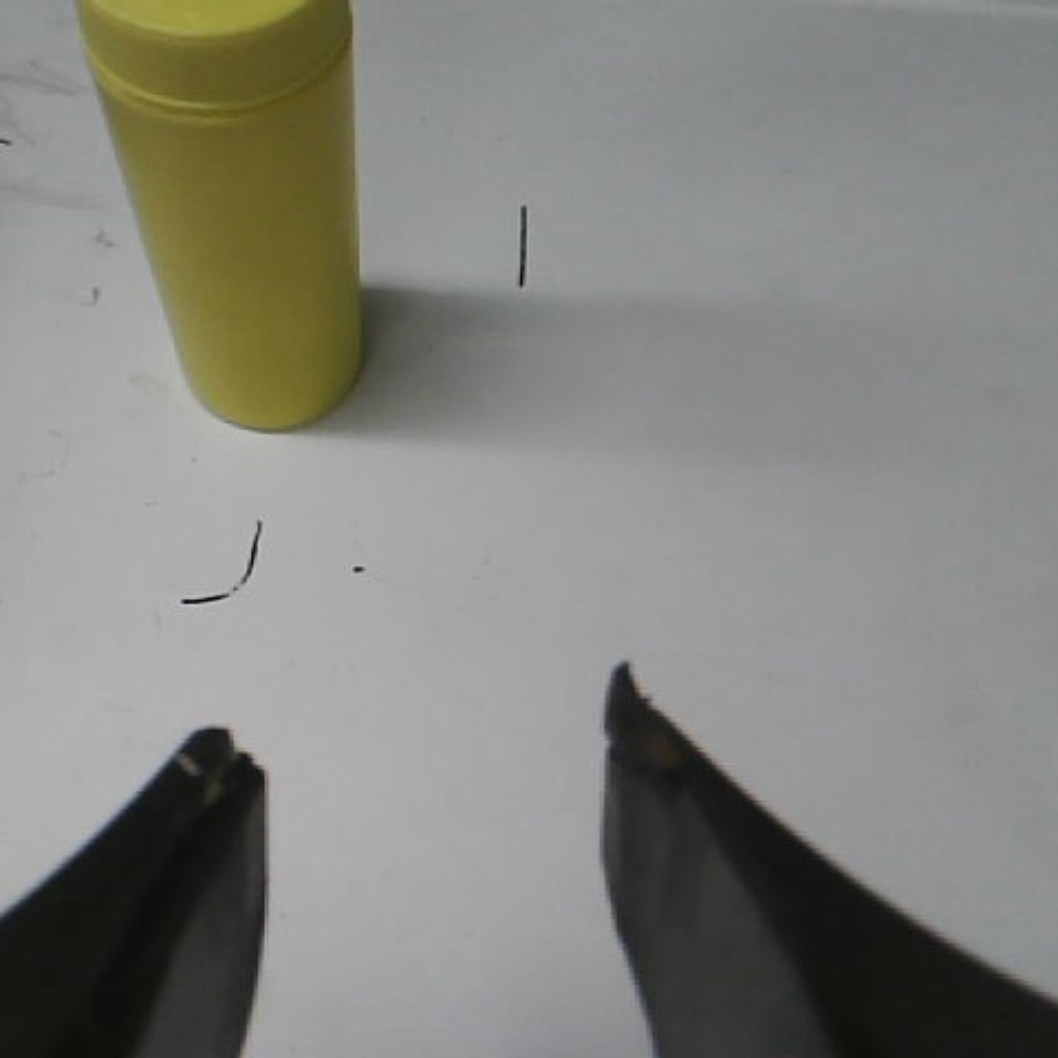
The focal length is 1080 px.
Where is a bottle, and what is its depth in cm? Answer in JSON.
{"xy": [225, 93], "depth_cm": 23.9}
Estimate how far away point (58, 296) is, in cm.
39.2
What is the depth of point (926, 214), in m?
0.42
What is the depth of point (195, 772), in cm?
10.0
